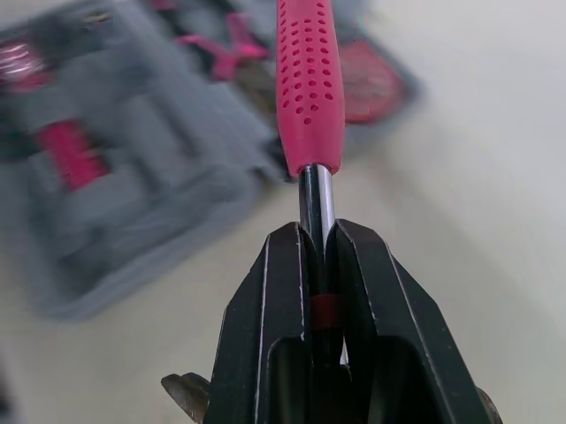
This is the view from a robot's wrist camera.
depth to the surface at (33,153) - 7.8in
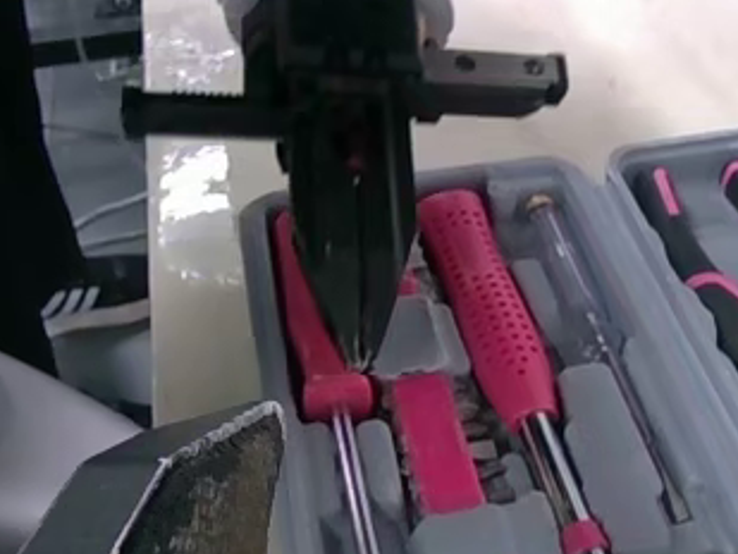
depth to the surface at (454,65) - 10.2in
